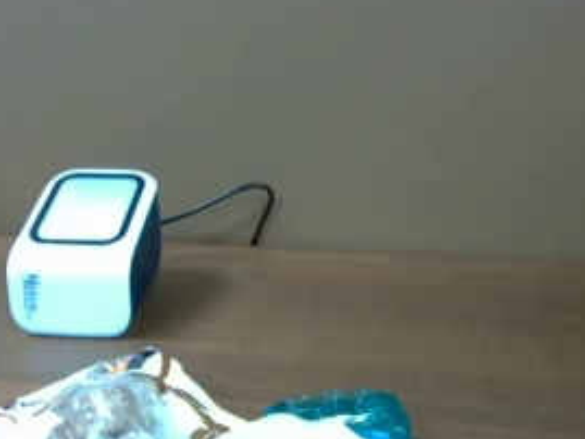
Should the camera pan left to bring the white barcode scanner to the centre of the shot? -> yes
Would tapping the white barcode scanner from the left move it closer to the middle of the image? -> yes
